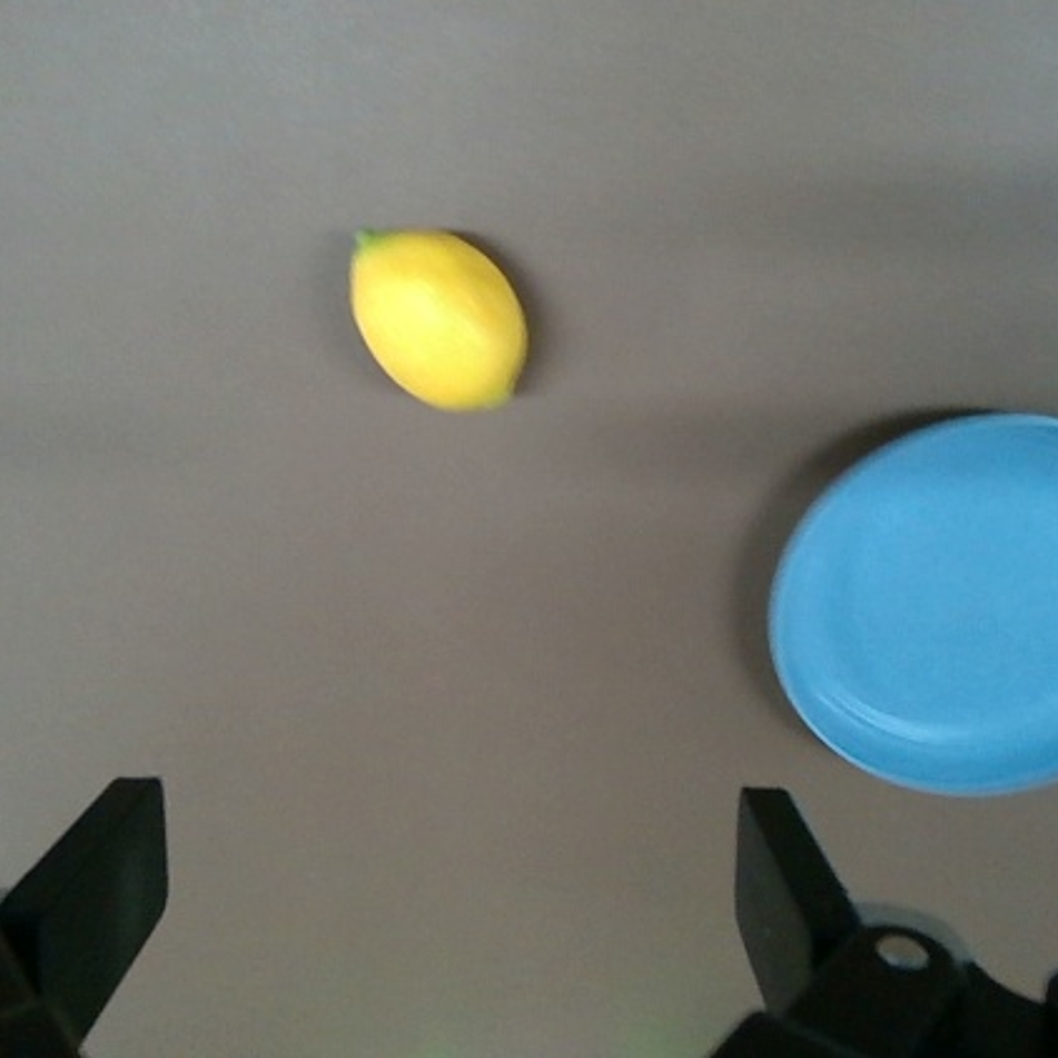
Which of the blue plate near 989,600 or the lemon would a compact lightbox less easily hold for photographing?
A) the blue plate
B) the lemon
A
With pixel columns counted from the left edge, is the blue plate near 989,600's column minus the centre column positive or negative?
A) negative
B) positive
B
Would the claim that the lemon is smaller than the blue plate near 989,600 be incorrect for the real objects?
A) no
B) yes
A
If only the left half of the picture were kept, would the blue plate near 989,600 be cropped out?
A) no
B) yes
B
